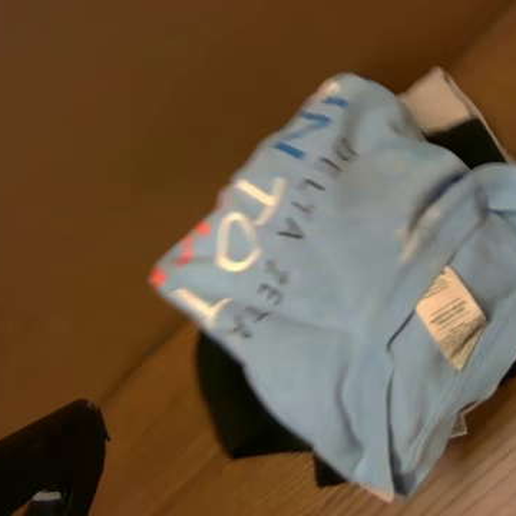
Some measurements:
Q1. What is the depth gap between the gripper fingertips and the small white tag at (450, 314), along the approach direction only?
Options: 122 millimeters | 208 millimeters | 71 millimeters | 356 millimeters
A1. 122 millimeters

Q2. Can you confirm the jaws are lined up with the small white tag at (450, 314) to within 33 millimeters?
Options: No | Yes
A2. No

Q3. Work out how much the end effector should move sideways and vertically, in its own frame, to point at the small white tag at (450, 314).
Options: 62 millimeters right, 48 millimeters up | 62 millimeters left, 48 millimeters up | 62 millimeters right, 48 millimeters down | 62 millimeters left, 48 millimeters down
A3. 62 millimeters right, 48 millimeters down

